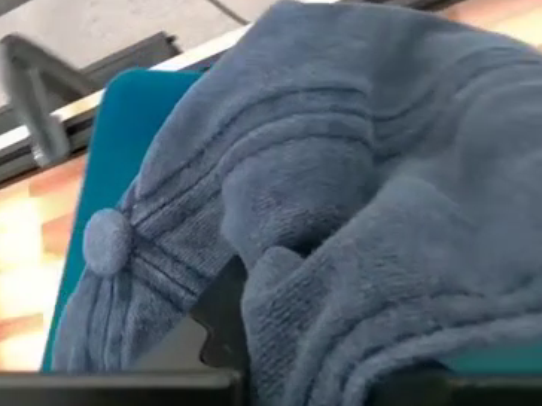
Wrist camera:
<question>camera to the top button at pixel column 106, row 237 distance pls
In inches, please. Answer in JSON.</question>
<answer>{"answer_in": 4.5}</answer>
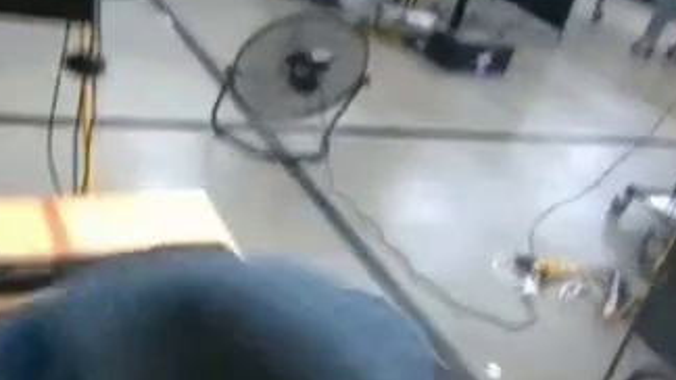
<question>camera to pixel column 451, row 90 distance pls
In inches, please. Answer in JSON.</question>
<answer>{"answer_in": 163.0}</answer>
